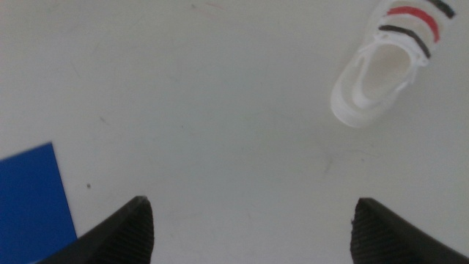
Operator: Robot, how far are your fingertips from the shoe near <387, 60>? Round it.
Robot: 7 inches
